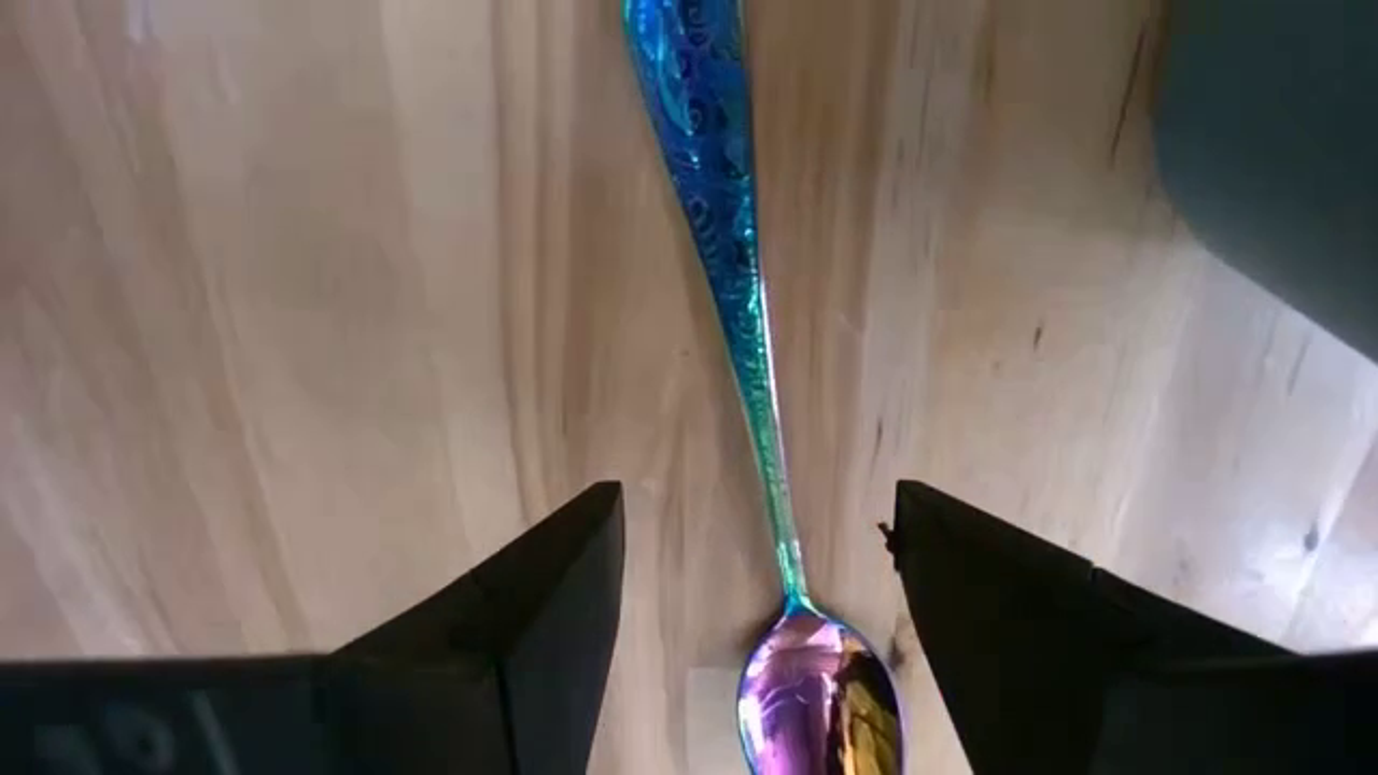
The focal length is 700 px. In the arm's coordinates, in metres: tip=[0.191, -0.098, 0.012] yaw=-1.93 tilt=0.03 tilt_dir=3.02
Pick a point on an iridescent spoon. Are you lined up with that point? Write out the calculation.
Iridescent spoon: pixel (743, 347)
Going straight down, the gripper lands at: (759, 443)
Offset right in the picture ≈ -0.003 m
Offset up in the picture ≈ 0.019 m
Picture right, in the arm's axes = (cos(yaw), sin(yaw)) = (cos(-1.93), sin(-1.93)) = (-0.352, -0.936)
Picture up, in the arm's axes = (-sin(yaw), cos(yaw)) = (0.936, -0.352)
Move = offset right × picture right + offset up × picture up = -0.003 × (-0.352, -0.936) + 0.019 × (0.936, -0.352) = (0.019, -0.004) m
New position = tip + move = (0.191, -0.098) + (0.019, -0.004) = (0.210, -0.102) m
Length of the move = √(0.019² + (-0.004)²) = 0.019 m
Lined up (within 0.02 m)? 0.019 < 0.02, so yes
